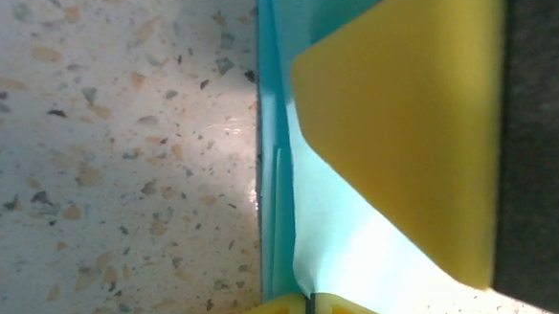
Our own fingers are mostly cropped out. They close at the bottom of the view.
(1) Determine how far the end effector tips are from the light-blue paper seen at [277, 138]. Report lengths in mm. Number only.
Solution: 45
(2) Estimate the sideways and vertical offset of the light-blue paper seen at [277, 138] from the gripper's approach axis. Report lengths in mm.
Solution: left 7, up 44
